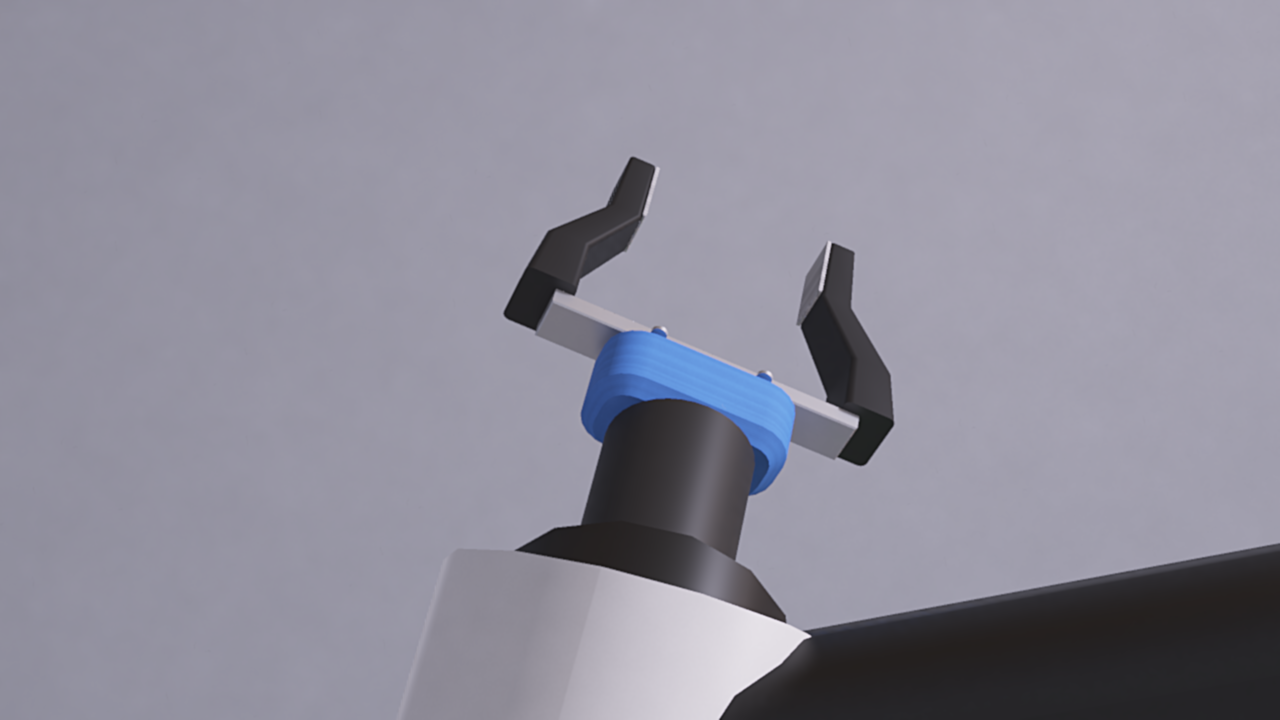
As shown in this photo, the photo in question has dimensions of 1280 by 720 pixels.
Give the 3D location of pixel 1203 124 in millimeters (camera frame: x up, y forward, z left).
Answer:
(199, 1993, -477)

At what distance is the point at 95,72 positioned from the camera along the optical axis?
2005mm

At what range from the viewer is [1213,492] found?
6.268 feet

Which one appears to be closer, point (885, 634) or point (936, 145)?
point (885, 634)

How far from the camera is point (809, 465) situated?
1916mm

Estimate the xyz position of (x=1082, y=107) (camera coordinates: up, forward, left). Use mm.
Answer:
(214, 1997, -375)

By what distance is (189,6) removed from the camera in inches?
79.55

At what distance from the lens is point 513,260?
1.961 metres

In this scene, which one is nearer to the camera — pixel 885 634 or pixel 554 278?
pixel 885 634

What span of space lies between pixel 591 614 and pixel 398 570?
136.7 cm

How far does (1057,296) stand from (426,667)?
144.8 centimetres

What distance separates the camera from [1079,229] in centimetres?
196.9

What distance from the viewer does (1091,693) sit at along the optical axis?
1.690ft

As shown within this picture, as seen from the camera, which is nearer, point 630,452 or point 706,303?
point 630,452

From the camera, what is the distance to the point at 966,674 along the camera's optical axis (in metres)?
0.528

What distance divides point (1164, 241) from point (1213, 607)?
1489 millimetres

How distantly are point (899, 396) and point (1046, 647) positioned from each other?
141.1cm

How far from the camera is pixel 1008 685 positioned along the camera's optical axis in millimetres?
523

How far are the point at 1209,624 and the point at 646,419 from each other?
0.637 ft

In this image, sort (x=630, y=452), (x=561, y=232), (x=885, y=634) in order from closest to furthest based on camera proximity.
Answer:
(x=885, y=634), (x=630, y=452), (x=561, y=232)

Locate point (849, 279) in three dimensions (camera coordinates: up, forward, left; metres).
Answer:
(0.025, 0.745, -0.066)

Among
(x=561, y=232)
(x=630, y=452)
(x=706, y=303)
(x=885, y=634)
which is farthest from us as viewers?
(x=706, y=303)

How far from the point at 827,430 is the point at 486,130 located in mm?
1318
